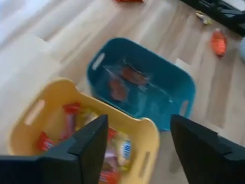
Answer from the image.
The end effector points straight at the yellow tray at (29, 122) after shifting 125 mm left and 43 mm down.
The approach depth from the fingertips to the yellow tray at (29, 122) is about 73 mm.
